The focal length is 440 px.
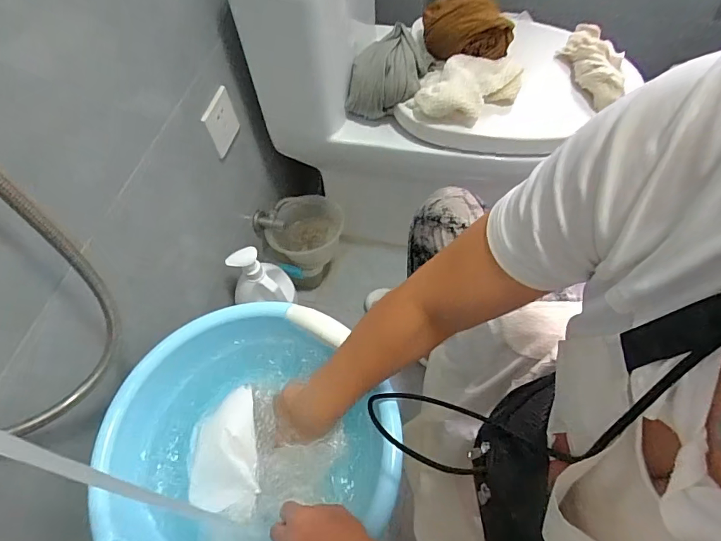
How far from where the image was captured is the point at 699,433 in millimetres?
226

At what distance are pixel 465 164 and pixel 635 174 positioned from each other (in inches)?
24.03

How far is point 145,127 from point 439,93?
1.658 ft

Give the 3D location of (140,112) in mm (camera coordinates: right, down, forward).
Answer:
(-367, -264, 731)

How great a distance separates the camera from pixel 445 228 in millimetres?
619

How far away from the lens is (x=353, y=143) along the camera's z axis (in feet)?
2.712

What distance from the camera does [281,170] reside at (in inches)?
36.60

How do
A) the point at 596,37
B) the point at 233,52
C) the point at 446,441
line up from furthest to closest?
the point at 596,37, the point at 233,52, the point at 446,441

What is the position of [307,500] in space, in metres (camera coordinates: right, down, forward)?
(-0.065, 0.281, 0.530)

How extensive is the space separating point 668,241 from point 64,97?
789 mm

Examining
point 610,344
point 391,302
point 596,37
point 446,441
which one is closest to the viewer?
point 610,344

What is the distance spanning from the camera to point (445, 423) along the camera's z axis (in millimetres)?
591

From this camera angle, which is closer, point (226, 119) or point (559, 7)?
point (226, 119)

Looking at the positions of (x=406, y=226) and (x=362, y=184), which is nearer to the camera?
(x=362, y=184)

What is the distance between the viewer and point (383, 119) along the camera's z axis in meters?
0.833

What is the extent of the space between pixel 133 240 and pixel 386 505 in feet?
2.085

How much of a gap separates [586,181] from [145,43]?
2.221 feet

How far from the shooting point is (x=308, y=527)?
1.394ft

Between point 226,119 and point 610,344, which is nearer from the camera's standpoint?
point 610,344

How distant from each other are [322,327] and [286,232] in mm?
486

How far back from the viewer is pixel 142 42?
659 mm

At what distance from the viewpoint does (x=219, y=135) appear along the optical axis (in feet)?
2.456

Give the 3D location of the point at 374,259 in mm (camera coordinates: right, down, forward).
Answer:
(35, -28, 1124)
